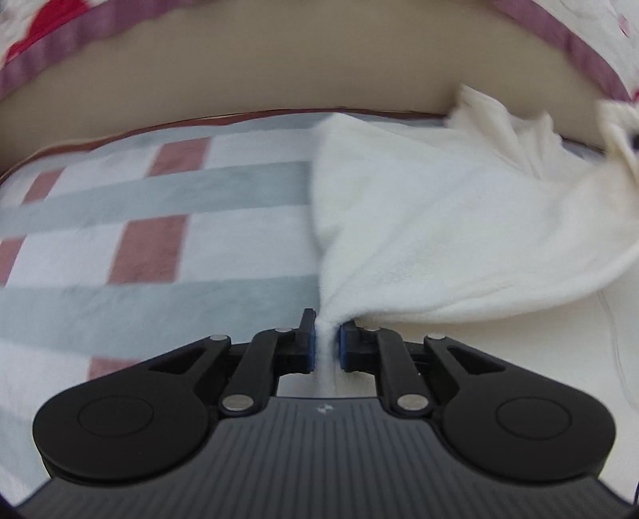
Q: Please give distance of the cream-white fleece jacket at (459, 223) from the checked blanket at (140, 239).
A: 26.1 centimetres.
Q: Please give distance of point (275, 54) from point (538, 252).
A: 34.2 centimetres.
Q: Please give distance of point (393, 354) from point (182, 296).
A: 16.4 centimetres.
Q: Please give distance of point (115, 182) from point (198, 147).
A: 10.6 centimetres.
Q: Which one is more in the foreground, the checked blanket at (140, 239) or point (538, 252)?
A: Point (538, 252).
Q: In this photo, does point (275, 54) lie less than 73 centimetres from the point the shot was taken from?
A: Yep.
Q: Compare the depth of the cream-white fleece jacket at (459, 223) and point (131, 68); which is closer to the camera?
A: The cream-white fleece jacket at (459, 223).
Q: From where this photo was taken, how far away is point (115, 182)?
A: 27.3 centimetres.
